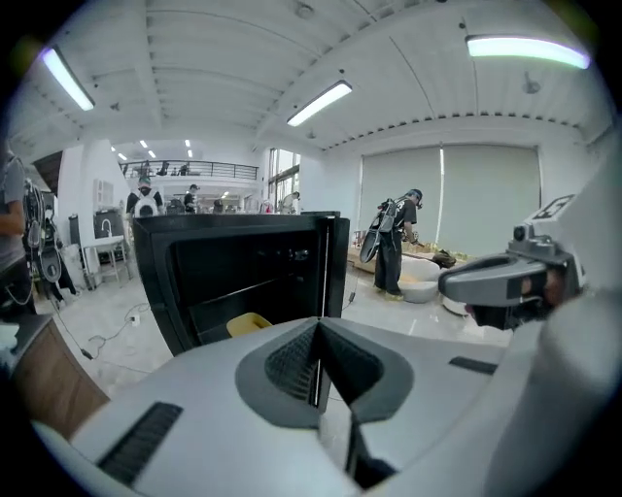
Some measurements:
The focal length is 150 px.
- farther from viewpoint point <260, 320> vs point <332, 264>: point <260, 320>
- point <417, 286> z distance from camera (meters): 1.68
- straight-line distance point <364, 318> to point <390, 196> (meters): 2.46
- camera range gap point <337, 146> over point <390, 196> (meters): 0.54
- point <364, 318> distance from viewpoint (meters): 1.49
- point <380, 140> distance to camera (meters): 2.42
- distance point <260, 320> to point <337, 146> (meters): 4.10
